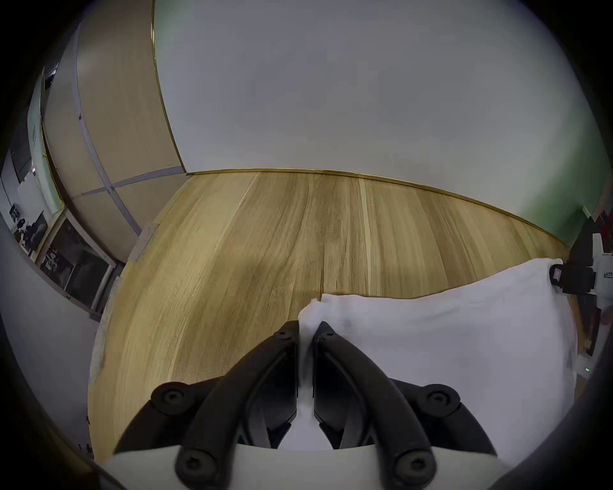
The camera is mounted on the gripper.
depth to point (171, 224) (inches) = 7
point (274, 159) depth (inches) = 8
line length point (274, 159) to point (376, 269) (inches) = 7
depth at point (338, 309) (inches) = 5
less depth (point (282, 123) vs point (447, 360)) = point (447, 360)
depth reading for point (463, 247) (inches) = 6
